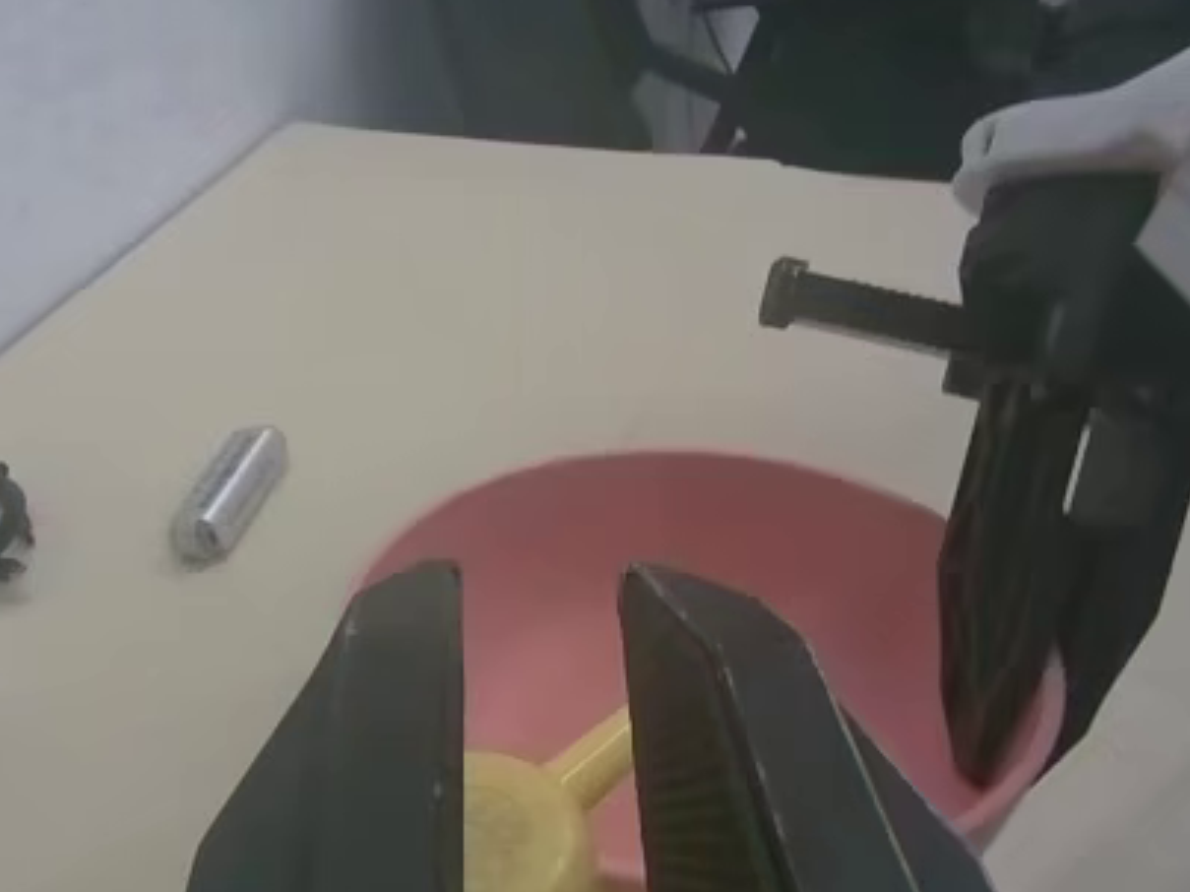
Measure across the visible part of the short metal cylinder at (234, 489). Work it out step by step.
Actual size: about 6.9 cm
Edge pixels: (187, 562), (274, 429)
Size in pixels = sqrt((274 - 187)^2 + (562 - 429)^2) = 159 px
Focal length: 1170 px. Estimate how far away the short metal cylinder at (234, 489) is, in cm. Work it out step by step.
Distance from the camera = focal length * actual size / size in pixels = 1170 * 6.9 / 159 = 50.8 cm
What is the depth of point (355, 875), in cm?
6.2
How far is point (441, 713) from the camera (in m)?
0.07
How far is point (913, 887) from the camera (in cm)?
6.2
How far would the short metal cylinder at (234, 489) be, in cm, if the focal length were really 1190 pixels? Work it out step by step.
Distance from the camera = focal length * actual size / size in pixels = 1190 * 6.9 / 159 = 51.6 cm
